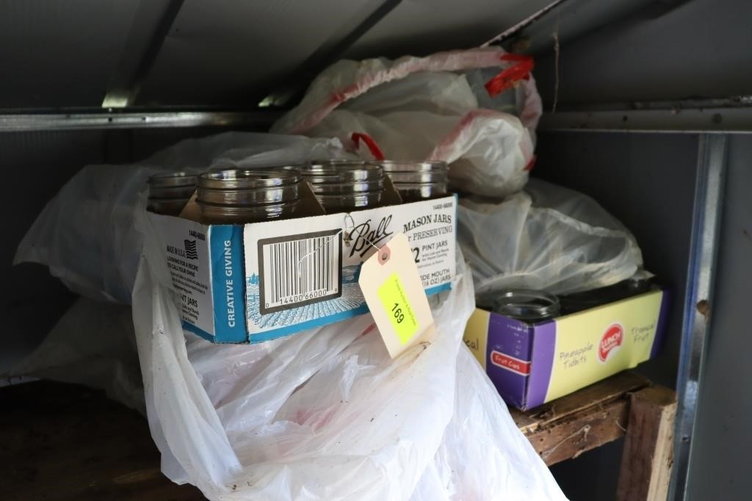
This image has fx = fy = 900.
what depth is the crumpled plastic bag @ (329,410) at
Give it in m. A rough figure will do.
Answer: approximately 0.72 meters
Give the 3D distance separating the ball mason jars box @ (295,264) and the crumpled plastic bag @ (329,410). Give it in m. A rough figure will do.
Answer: approximately 0.13 meters
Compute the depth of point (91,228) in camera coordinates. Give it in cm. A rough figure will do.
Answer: approximately 82 centimeters
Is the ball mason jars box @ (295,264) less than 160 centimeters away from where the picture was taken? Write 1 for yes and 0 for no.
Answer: 1
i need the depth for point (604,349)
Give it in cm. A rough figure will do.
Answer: approximately 92 centimeters
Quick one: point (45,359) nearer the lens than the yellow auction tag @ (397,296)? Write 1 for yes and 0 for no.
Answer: 0
